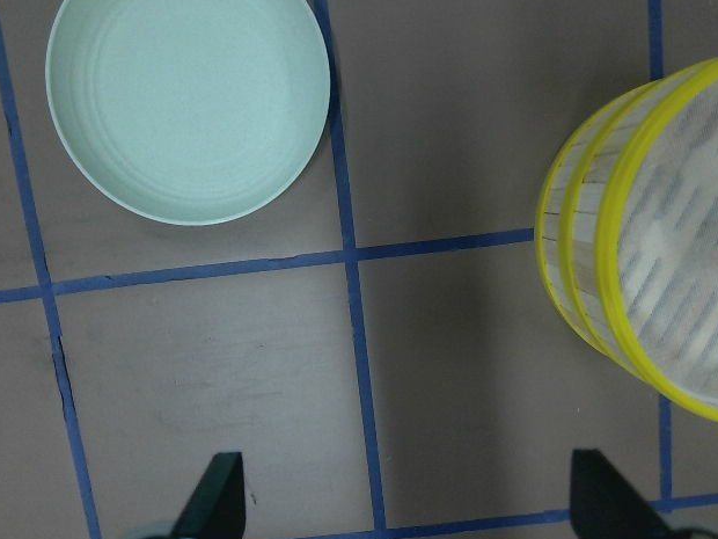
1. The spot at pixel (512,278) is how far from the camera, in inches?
Somewhere near 16.6 inches.
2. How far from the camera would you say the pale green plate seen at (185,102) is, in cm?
Depth: 40.1 centimetres.
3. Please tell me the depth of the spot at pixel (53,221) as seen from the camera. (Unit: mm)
Close to 419 millimetres.
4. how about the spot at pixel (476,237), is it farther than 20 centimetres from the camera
yes
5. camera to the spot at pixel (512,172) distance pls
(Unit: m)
That's 0.409 metres.
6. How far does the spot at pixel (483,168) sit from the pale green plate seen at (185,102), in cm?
I get 23.0 centimetres.
